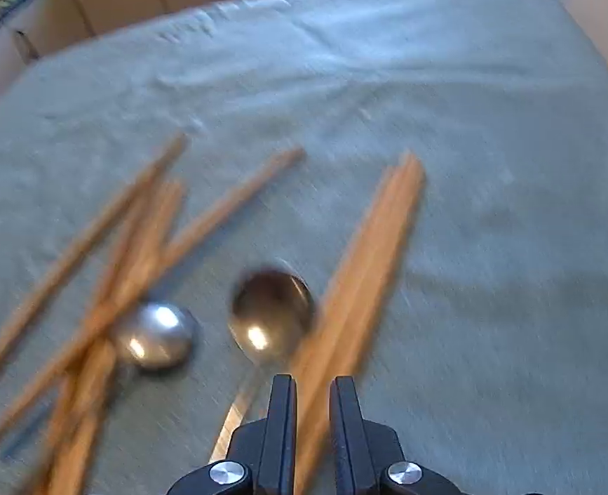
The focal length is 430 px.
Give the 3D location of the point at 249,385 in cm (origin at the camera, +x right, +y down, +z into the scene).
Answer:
(-2.3, 5.8, 17.4)

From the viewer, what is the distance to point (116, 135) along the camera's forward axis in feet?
1.056

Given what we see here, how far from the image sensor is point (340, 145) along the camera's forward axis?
253 millimetres

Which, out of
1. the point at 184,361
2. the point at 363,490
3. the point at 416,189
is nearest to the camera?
the point at 363,490

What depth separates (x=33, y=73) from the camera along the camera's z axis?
516 millimetres

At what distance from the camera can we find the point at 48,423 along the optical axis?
0.587 feet

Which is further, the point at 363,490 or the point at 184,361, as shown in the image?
the point at 184,361

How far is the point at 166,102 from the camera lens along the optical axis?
333mm

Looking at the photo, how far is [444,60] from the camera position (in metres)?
0.292

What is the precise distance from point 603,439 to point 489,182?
141 mm

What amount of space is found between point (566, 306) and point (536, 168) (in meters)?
0.087

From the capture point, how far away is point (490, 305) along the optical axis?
17.3 cm

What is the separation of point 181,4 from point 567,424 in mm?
1626

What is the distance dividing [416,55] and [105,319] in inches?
11.16

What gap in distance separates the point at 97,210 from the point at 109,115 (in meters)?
0.127

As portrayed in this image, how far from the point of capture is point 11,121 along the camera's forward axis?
0.425 metres

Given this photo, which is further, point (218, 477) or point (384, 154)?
point (384, 154)

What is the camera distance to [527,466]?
0.129 metres

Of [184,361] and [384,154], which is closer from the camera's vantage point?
[184,361]

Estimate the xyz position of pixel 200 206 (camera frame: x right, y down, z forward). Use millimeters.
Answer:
(-60, -24, 246)

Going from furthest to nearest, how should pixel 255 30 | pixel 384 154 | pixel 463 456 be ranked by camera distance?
pixel 255 30, pixel 384 154, pixel 463 456

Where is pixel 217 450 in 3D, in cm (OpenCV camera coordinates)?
(-3.6, 8.2, 15.9)

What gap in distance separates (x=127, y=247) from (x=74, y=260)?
0.040m
